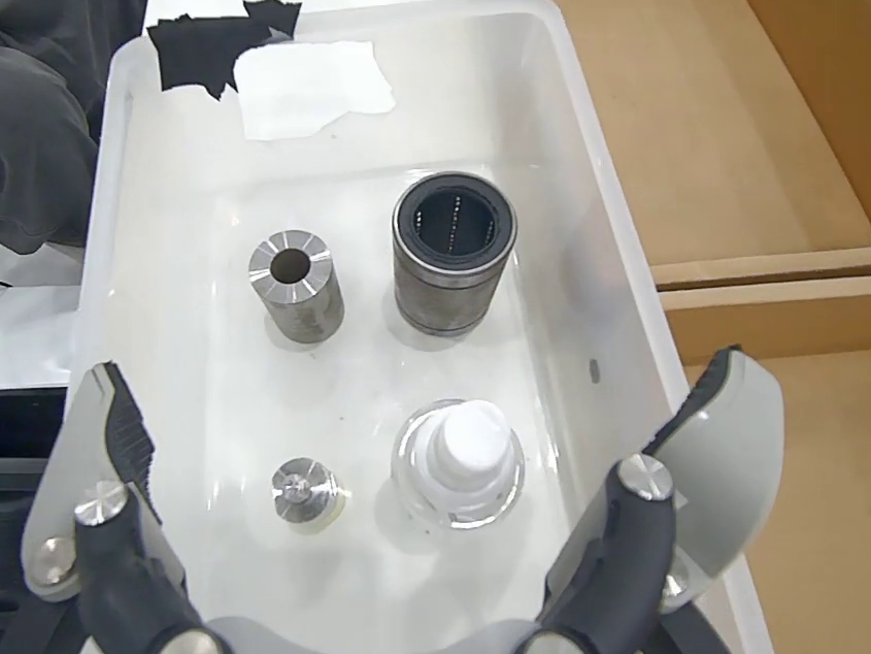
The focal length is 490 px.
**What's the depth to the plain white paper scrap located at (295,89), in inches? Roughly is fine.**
9 in

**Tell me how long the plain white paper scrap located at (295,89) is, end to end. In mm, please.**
71 mm

